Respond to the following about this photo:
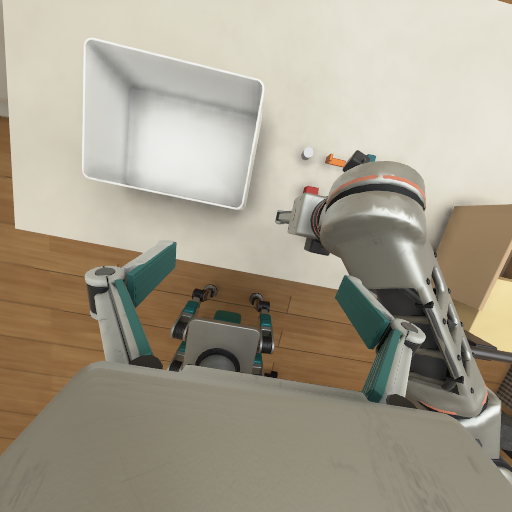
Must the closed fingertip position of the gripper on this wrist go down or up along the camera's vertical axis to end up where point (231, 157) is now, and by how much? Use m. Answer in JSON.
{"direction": "up", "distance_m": 0.249}

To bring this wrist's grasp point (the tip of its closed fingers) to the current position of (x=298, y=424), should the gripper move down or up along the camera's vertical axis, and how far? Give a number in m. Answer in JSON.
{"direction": "down", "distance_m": 0.023}

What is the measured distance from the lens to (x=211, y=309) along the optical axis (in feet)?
4.624

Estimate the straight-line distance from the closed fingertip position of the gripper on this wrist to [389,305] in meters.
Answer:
0.141

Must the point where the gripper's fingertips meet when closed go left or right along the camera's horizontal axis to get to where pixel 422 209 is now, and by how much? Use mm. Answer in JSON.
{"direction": "right", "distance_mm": 127}

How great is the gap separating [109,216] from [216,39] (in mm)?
474

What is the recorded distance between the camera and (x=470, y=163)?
0.490m

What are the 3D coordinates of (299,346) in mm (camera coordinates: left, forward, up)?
(-328, 1487, -683)

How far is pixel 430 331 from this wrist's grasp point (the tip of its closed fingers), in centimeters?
18.0

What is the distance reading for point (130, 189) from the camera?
19.27 inches

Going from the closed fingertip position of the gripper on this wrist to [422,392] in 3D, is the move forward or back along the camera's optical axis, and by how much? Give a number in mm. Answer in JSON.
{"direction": "forward", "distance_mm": 48}

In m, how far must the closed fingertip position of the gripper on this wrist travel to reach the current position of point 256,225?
0.354

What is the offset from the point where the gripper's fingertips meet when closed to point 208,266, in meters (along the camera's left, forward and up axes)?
(0.327, 1.169, -0.059)

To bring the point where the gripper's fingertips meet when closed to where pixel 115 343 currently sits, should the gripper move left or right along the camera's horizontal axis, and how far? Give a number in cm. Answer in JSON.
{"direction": "left", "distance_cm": 5.8}

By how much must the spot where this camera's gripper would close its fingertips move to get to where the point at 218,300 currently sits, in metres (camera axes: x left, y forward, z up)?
(0.269, 1.223, -0.302)

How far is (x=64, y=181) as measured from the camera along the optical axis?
0.483 metres

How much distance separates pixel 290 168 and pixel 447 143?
1.264ft

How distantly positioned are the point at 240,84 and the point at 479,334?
2.386 ft

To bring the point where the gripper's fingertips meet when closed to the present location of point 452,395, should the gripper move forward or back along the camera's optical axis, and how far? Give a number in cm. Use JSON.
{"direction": "forward", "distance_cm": 2.5}

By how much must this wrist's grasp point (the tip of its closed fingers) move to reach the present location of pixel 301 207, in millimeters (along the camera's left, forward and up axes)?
(-59, 98, 80)
